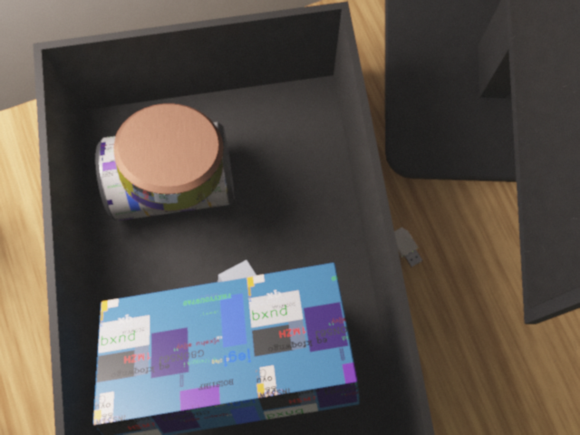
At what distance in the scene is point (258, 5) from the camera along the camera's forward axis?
1.000 metres

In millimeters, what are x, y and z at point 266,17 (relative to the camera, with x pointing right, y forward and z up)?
(-19, 571, 164)

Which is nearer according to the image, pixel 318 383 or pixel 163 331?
pixel 318 383

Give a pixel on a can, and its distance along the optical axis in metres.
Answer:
(169, 157), 0.536 metres

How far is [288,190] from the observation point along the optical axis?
0.653 metres

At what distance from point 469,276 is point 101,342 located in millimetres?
330

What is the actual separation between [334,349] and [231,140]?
0.878 feet

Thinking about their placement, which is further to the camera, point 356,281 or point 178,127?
point 356,281

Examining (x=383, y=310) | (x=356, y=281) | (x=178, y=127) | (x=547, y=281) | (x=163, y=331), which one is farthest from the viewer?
(x=356, y=281)

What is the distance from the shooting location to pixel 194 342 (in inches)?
19.30

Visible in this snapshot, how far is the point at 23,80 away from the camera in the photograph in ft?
3.123

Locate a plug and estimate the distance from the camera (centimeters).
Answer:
(407, 246), 63.2 centimeters

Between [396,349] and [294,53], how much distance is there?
0.913 feet

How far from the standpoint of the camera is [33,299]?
62.8 cm

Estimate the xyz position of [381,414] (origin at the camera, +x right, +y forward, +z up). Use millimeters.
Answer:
(79, 597, -169)

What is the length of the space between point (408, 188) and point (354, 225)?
0.064 meters

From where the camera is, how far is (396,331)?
53.7cm

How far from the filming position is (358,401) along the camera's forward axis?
1.581 feet

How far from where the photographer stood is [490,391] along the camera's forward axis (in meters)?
0.605
